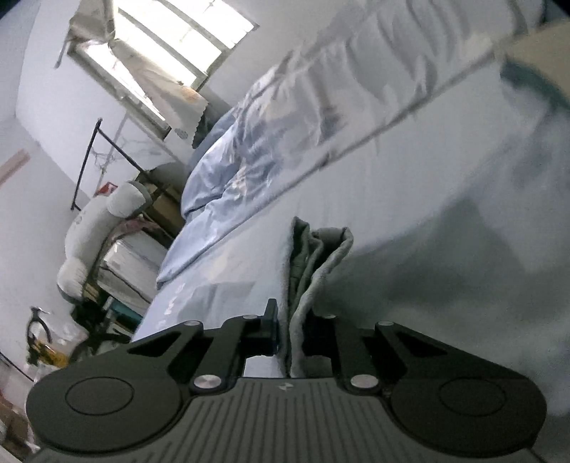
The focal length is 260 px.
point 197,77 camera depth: 122.2 cm.
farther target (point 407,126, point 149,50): Point 149,50.
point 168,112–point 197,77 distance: 26.3 cm.
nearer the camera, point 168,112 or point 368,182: Point 368,182.
